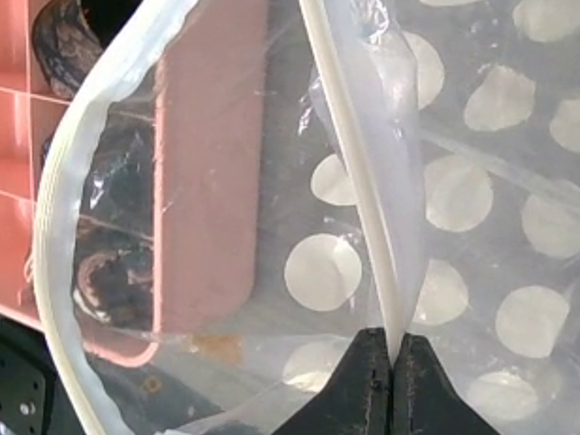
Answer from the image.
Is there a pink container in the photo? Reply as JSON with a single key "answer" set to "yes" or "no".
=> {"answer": "yes"}
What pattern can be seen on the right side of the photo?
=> There is a pattern of pale round dots on a grey background.
Which is closest to the camera between the spot at (515, 21) and the white zipper strip near (339, 91)?
=> white zipper strip near (339, 91)
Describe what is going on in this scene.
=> A dark gripper is holding the edge of a clear plastic zip-top bag, which is spread open across the view. Through the bag you can see a pink compartmented container with dark items in it. The bag lies over a grey surface, and pale round spots show on the right.
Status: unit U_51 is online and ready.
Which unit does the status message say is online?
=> U_51
does the spot at (385, 194) exceed 0.3 meters in distance from the camera
(yes/no)
=> no
